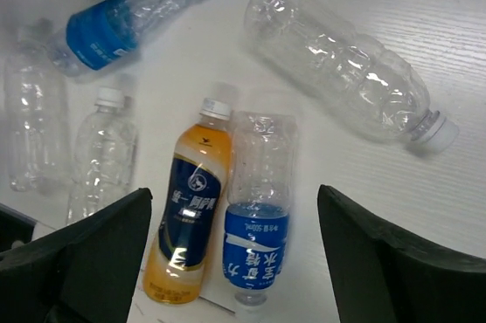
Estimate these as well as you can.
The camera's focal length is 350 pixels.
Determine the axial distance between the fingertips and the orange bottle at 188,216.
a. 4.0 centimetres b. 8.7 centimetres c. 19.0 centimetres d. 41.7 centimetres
b.
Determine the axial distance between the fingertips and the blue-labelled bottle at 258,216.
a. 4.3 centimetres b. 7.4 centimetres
b.
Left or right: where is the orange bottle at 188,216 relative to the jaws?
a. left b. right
a.
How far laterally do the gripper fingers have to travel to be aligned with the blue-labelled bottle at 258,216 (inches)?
Right by 0.6 inches.
